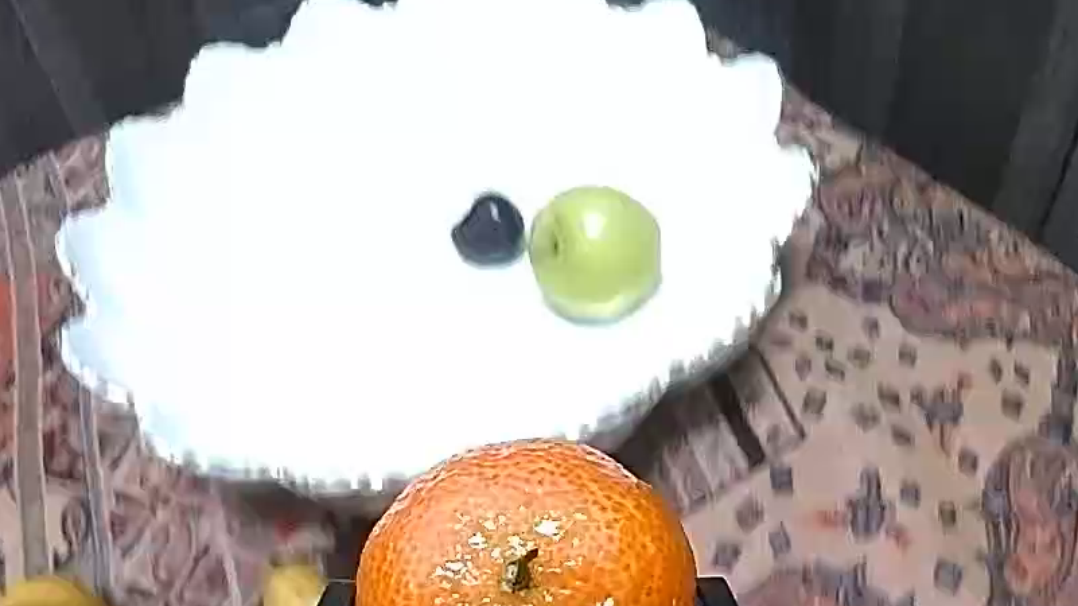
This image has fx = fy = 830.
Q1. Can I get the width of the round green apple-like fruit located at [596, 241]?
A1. Approximately 47 mm

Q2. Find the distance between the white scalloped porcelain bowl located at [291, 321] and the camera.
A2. Approximately 330 mm

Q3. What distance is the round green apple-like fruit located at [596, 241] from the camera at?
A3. Approximately 284 mm

